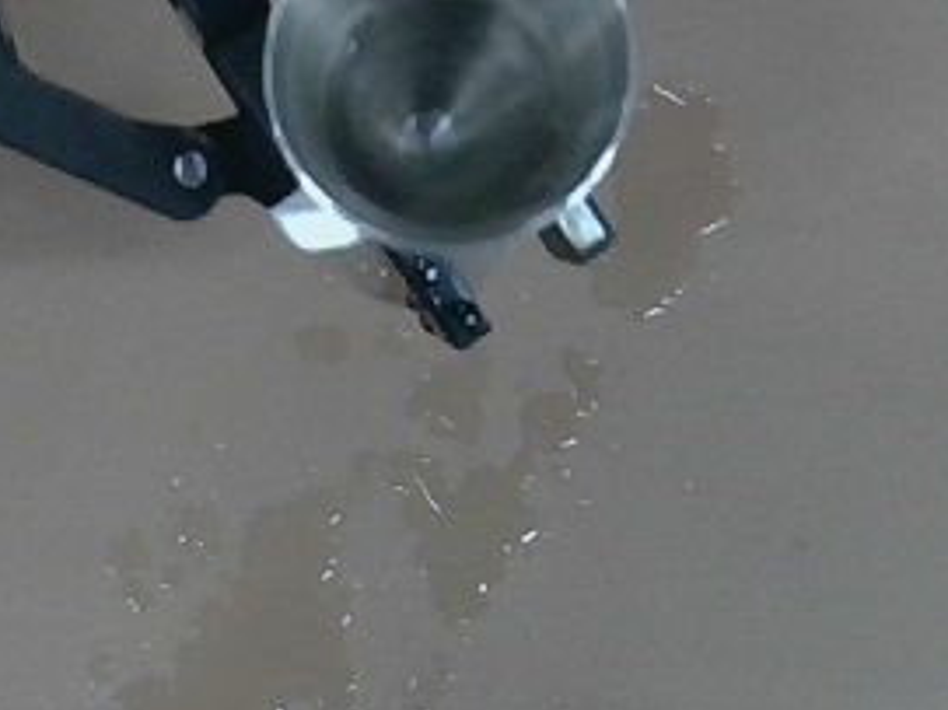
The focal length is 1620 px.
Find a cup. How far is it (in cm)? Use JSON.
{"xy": [446, 47], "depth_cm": 22.8}
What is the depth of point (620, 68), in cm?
21.0
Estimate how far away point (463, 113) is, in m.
0.233
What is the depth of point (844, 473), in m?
0.418
